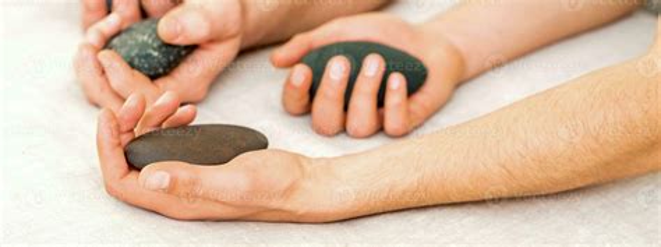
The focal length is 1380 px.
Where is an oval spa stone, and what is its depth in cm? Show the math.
Position in the image: (194, 145)
Edge pixels: (124, 151), (267, 140)
Span in pixels = sqrt((267 - 124)^2 + (151 - 140)^2) = 143 px
Real span: about 9.0 cm
Distance = focal length * real span / span in pixels = 1380 * 9.0 / 143 = 86.9 cm
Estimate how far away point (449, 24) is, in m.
1.084
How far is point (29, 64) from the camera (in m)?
1.066
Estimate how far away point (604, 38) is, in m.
1.132
